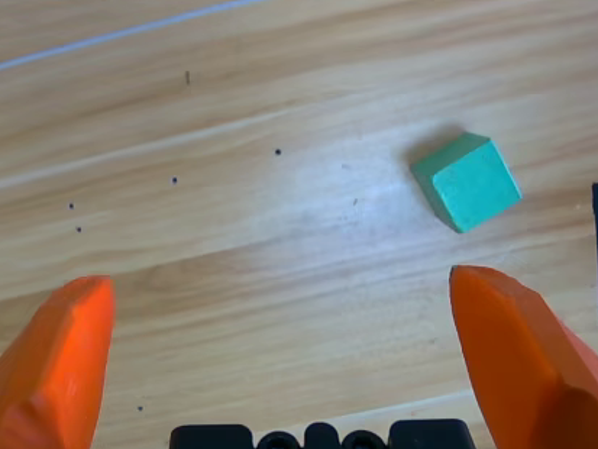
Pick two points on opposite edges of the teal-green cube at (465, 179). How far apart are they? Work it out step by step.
True size ≈ 5.1 cm
Opposite edges: (446, 145), (488, 219)
Size in the image = √((488 - 446)² + (219 - 145)²) = 85 px
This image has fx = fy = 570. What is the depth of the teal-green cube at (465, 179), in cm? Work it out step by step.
Distance = focal length × true size / size in the image = 570 × 5.1 / 85 = 34.2 cm
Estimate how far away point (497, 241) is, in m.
0.370
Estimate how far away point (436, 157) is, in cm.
34.2
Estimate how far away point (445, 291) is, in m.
0.382
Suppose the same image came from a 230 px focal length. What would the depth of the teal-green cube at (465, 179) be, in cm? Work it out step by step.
Distance = focal length × true size / size in the image = 230 × 5.1 / 85 = 13.8 cm
